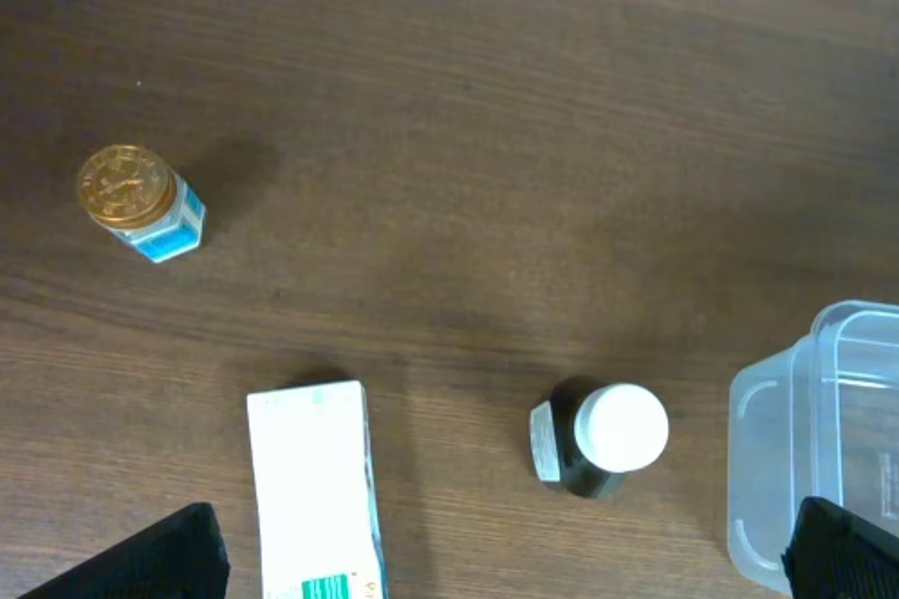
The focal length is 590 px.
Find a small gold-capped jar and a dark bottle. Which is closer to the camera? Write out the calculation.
Small gold-capped jar: pixel (139, 199), depth ~ 26.2 cm
Dark bottle: pixel (596, 423), depth ~ 20.1 cm
Compare the depths: 20.1 < 26.2
Closer to the camera: dark bottle
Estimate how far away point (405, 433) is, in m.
0.300
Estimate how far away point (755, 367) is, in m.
0.311
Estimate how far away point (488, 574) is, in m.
0.288
